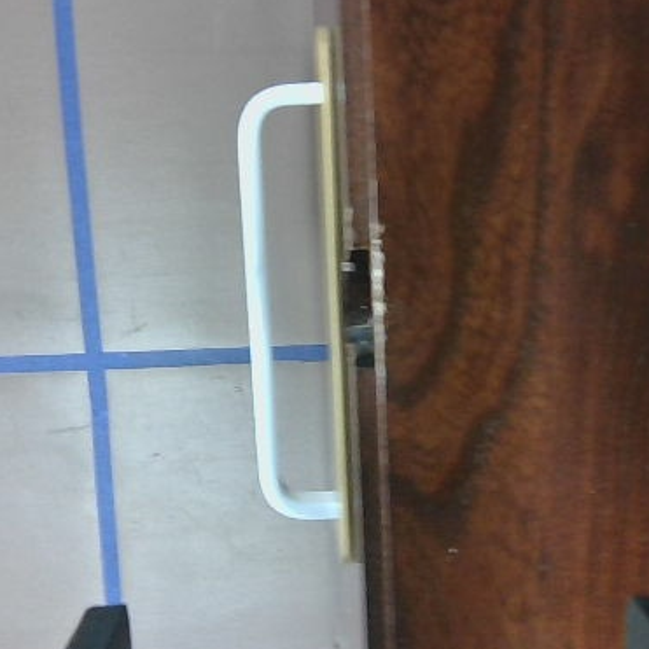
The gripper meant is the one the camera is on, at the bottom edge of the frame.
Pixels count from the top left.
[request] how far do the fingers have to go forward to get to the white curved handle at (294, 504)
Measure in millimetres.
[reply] 158 millimetres.
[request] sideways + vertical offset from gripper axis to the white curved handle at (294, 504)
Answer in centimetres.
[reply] Left 1.9 centimetres; down 3.0 centimetres.
